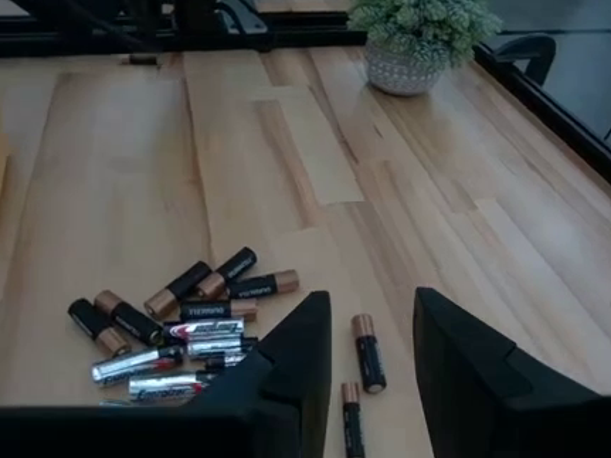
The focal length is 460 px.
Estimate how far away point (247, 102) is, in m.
0.50
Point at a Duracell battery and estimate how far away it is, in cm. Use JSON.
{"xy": [95, 324], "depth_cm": 27.8}
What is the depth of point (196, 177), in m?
0.40
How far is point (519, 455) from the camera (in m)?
0.06
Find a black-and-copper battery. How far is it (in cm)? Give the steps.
Location: (177, 291)
Endpoints: (149, 314), (206, 265)
Size in pixels = sqrt((206 - 149)^2 + (314 - 265)^2) = 75 px
True size ≈ 4.9 cm
Depth = focal length * true size / size in pixels = 460 * 4.9 / 75 = 30.1 cm
